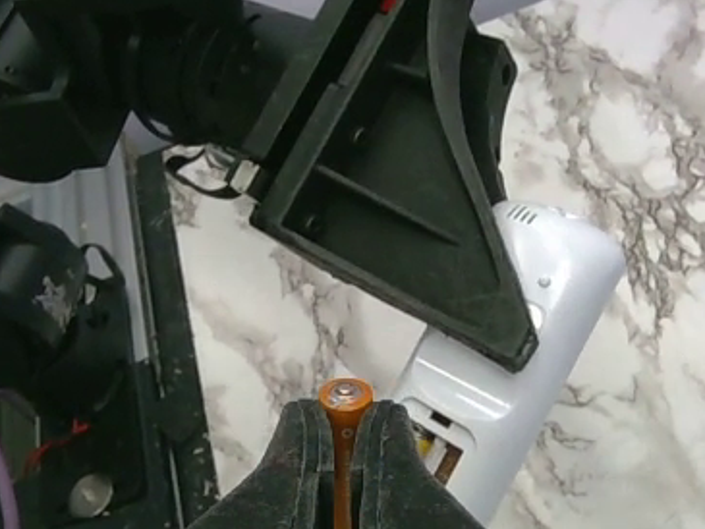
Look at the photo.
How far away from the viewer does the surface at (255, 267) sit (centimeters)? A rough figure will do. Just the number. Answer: 58
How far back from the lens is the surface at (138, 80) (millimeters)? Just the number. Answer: 284
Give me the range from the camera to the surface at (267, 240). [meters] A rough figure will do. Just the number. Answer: 0.59
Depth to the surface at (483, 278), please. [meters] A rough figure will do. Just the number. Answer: 0.21
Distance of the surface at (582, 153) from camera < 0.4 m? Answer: no
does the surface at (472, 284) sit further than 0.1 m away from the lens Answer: yes
